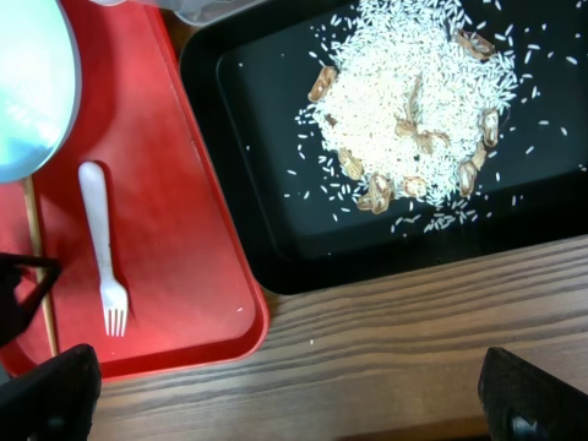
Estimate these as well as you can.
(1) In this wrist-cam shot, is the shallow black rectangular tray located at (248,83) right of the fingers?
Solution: no
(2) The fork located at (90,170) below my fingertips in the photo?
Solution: no
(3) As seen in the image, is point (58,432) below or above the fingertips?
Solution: below
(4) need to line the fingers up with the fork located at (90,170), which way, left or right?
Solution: left
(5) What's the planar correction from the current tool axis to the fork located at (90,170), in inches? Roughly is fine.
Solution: 6 inches left and 1 inch down
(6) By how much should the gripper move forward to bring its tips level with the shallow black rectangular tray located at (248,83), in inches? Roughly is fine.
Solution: about 9 inches
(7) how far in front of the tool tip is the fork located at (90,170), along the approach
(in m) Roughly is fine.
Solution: about 0.24 meters
